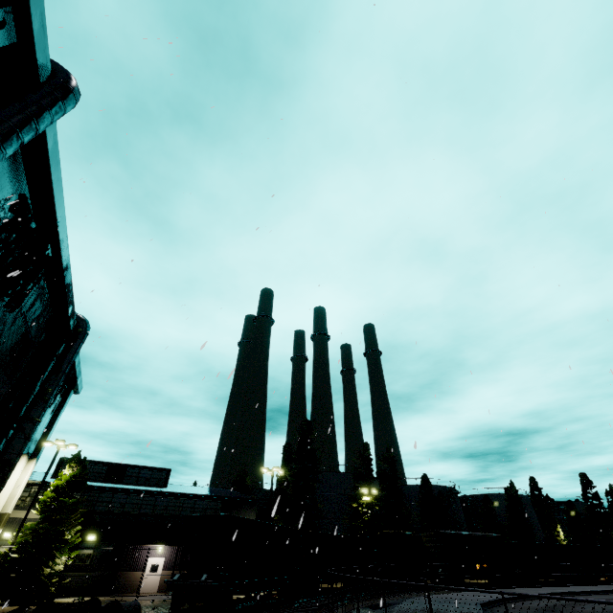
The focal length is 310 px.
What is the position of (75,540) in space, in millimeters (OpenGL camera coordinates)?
(-17605, -17824, -23328)

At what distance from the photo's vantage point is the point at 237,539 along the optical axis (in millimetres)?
17922

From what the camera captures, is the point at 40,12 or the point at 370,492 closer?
the point at 40,12

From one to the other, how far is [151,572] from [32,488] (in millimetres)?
13394

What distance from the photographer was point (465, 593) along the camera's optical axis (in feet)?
95.3

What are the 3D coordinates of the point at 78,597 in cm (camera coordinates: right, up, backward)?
(-1852, -2356, -2484)

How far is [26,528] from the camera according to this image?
880 inches

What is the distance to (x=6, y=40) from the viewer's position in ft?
30.5

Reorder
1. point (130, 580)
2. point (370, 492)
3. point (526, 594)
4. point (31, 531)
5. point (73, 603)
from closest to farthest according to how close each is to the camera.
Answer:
point (526, 594)
point (73, 603)
point (31, 531)
point (130, 580)
point (370, 492)

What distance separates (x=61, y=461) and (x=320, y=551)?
2716 centimetres

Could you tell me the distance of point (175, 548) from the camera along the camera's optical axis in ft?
101

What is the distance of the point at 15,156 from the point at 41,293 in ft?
29.1

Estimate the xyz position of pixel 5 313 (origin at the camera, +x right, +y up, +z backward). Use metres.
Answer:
(-14.79, -0.35, -15.05)

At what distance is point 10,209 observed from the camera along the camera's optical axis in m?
12.8

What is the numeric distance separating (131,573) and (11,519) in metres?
11.3

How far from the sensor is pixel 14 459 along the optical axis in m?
17.1

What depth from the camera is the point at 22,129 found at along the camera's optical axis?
9.00 metres

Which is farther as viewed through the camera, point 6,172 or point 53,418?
point 53,418

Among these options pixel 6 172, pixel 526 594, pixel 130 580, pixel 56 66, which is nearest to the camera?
pixel 526 594

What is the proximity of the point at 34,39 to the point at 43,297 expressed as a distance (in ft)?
45.5

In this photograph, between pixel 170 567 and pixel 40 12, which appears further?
pixel 170 567

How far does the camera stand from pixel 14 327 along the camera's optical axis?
54.5 ft

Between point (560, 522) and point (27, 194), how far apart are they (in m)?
107
